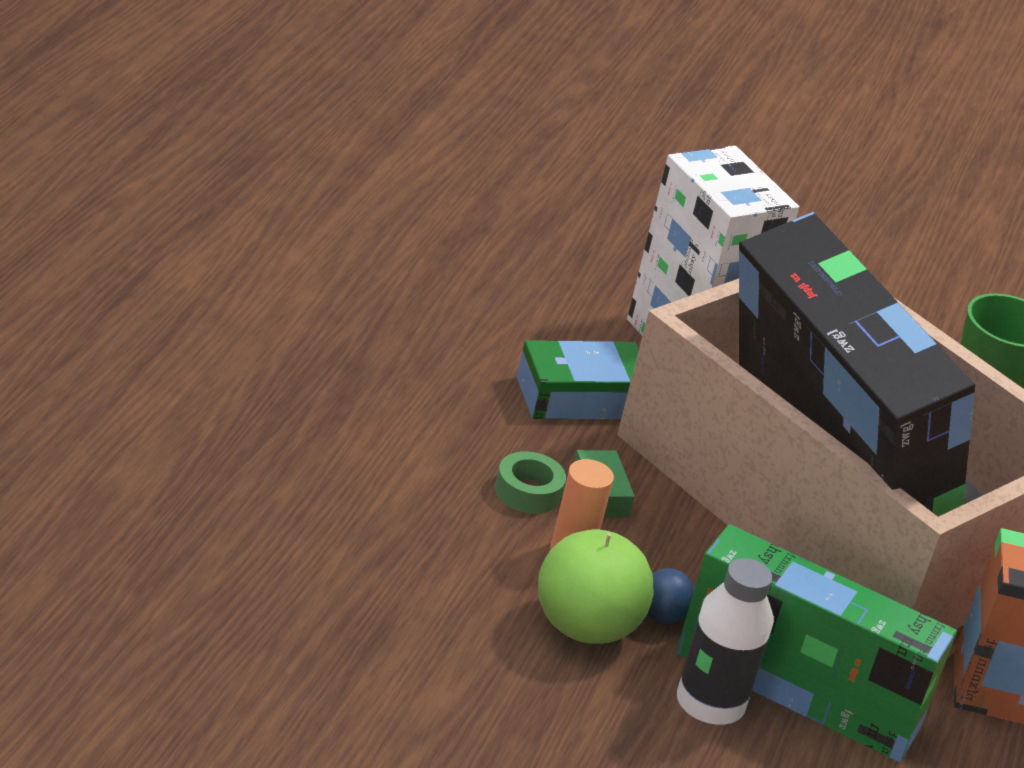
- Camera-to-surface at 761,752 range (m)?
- 1.67 metres
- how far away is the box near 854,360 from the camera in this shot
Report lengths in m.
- 1.73 metres
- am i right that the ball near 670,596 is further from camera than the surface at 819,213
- no
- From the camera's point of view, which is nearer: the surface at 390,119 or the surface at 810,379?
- the surface at 810,379
